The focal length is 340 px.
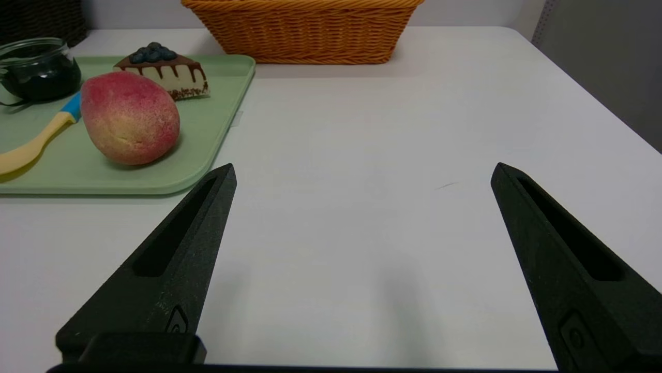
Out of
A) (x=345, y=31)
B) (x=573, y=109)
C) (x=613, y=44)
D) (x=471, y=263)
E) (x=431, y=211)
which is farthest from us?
(x=613, y=44)

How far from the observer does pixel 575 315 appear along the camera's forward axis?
0.243 ft

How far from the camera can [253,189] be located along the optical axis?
27.5cm

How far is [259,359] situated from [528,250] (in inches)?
5.69

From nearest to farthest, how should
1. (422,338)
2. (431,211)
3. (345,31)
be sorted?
(422,338) < (431,211) < (345,31)

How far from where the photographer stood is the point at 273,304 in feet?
0.655

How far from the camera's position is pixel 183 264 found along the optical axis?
7.8 centimetres

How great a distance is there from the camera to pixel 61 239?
23.8 cm

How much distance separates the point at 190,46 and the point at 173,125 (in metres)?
0.290

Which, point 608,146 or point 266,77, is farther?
point 266,77

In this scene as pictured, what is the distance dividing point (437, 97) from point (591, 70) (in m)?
0.515

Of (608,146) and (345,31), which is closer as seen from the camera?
(608,146)

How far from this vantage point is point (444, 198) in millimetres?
264

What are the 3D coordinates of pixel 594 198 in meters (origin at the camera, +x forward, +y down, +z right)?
(0.261, 0.007, 0.205)

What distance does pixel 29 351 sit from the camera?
0.182 metres

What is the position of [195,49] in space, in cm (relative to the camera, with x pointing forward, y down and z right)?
(50.7, -21.2, -21.0)

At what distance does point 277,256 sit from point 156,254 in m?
0.147

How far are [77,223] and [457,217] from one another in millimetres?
284

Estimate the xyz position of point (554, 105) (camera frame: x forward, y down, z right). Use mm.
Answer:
(367, -91, 244)

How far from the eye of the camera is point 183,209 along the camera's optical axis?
0.305ft

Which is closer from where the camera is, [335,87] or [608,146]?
[608,146]

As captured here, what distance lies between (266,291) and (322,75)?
0.310 metres

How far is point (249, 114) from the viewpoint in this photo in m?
0.362
